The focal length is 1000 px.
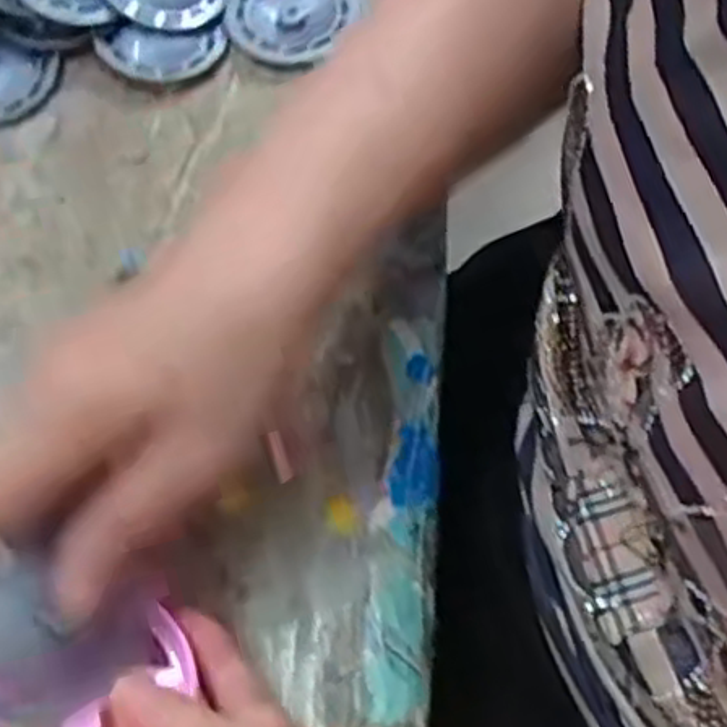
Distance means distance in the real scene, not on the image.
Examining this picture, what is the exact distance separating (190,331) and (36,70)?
0.733ft

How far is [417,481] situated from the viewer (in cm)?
35.4

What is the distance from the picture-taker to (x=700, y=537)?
0.24 meters

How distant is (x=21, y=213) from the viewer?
404 millimetres

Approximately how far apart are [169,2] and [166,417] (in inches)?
9.78

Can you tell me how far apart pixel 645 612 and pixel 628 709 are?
0.04 meters

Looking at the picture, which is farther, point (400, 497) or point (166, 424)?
point (400, 497)

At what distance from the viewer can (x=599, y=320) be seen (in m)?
0.28

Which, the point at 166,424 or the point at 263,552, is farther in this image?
the point at 263,552

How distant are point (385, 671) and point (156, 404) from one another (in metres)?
0.12

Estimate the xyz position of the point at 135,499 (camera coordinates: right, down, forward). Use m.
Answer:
(-0.062, 0.037, 0.269)

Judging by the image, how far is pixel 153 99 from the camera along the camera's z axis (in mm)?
427

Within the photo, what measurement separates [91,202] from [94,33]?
3.08 inches

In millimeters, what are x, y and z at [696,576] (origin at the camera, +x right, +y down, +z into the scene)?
(82, 53, 247)

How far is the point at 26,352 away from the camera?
37.8cm

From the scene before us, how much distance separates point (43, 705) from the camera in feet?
0.88

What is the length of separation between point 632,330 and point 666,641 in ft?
0.32

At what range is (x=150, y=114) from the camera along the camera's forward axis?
424 millimetres

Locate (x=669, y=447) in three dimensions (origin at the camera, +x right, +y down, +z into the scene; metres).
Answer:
(0.076, 0.021, 0.249)

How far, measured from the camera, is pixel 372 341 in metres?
0.38
